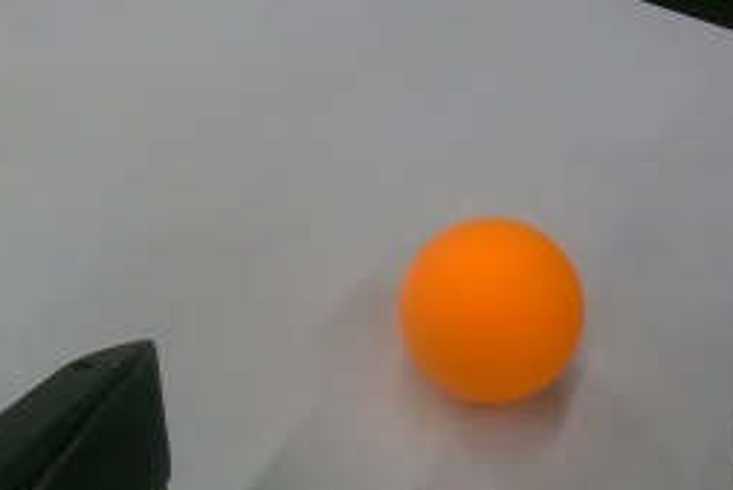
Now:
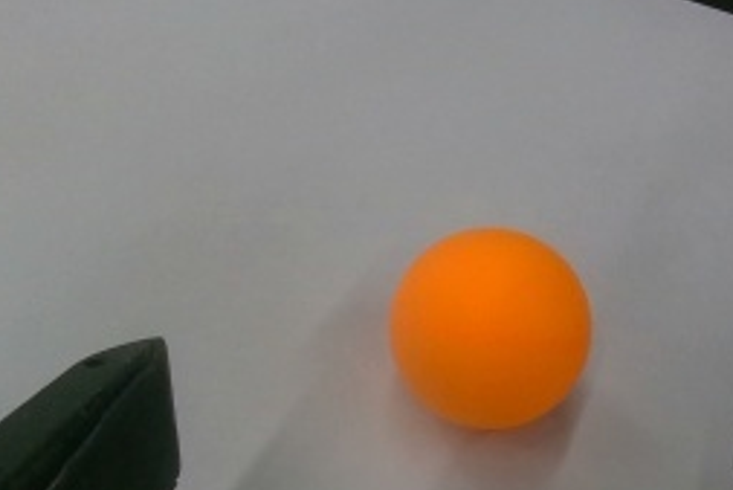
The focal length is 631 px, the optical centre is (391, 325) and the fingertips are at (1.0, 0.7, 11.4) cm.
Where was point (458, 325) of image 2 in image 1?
[462, 306]
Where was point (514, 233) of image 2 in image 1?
[514, 223]
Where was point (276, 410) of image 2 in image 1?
[287, 399]
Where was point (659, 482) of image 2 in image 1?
[653, 458]
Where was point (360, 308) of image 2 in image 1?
[369, 299]
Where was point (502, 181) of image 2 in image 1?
[502, 181]
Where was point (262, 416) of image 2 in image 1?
[273, 405]
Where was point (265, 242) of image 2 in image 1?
[274, 241]
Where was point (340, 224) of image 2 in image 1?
[347, 223]
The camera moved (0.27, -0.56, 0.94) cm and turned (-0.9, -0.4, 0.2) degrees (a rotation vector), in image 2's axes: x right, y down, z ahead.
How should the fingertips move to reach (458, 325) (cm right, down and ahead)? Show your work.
Same point in image 1: (462, 306)
Lens distortion: small
Without the rotation = (462, 306) rotated by (0.9, 0.4, -0.2) degrees = (466, 296)
Parallax in y = 296 - 325 = -29 px
Pixels from centre = 296 - 325 = -29 px
Depth = (focal length · move down - pixels from centre · move ahead) / parallax = (631 · (-0.56) - (-29) · 0.94) / (-29) = (-353.36 - (-27.26)) / (-29) = -326.1 / (-29) = 11.2 cm
Right of the camera = (x - centre x) · depth / focal length = (458 - 391) · 11.2 / 631 = 1.2 cm
Down from the camera = (y - centre y) · depth / focal length = (325 - 325) · 11.2 / 631 = 0.0 cm
From the fingertips = (right, down, depth) - fingertips = (1.2, 0.0, 11.2) - (1.0, 0.7, 11.4) = (0.2, -0.7, -0.2) cm
Would the fingertips close on that exact spot? yes
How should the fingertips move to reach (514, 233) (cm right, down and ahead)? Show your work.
Same point in image 1: (514, 223)
Lens distortion: small
Without the rotation = (514, 223) rotated by (0.9, 0.4, -0.2) degrees = (519, 212)
Parallax in y = 212 - 233 = -21 px
Pixels from centre = 212 - 325 = -113 px
Depth = (focal length · move down - pixels from centre · move ahead) / parallax = (631 · (-0.56) - (-113) · 0.94) / (-21) = (-353.36 - (-106.22)) / (-21) = -247.14 / (-21) = 11.8 cm
Right of the camera = (x - centre x) · depth / focal length = (514 - 391) · 11.8 / 631 = 2.3 cm
Down from the camera = (y - centre y) · depth / focal length = (233 - 325) · 11.8 / 631 = -1.7 cm
From the fingertips = (right, down, depth) - fingertips = (2.3, -1.7, 11.8) - (1.0, 0.7, 11.4) = (1.3, -2.4, 0.4) cm
Would the fingertips close on that exact spot? no
